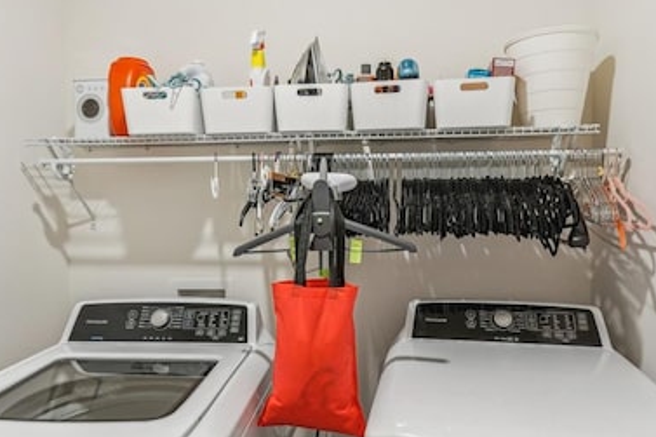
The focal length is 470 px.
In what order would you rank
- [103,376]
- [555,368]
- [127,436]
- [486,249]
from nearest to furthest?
[127,436]
[555,368]
[103,376]
[486,249]

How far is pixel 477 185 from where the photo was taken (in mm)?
1445

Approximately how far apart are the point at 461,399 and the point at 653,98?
3.24 ft

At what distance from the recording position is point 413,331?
5.06 ft

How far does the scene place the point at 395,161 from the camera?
1619 millimetres

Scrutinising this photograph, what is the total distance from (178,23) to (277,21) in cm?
40

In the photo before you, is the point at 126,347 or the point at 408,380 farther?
the point at 126,347

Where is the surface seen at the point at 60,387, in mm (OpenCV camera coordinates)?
(-781, 494, 1414)

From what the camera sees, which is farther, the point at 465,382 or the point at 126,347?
the point at 126,347

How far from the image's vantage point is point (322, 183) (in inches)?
48.1

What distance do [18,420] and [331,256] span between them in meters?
0.81

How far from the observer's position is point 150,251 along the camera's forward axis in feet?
6.32

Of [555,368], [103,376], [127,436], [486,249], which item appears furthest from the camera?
[486,249]

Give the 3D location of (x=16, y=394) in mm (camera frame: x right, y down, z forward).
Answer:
(-839, 475, 1310)

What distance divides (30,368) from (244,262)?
2.49 ft

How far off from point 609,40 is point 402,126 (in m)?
0.80

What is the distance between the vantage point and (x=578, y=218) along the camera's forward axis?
1363 mm

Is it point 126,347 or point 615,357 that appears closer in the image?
point 615,357

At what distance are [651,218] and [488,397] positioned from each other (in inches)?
27.9

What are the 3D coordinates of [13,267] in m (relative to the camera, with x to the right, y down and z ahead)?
(-1.10, 0.17, 1.69)

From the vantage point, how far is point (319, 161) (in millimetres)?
1479

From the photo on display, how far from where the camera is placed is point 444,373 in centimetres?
121

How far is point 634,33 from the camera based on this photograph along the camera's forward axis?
4.58 ft
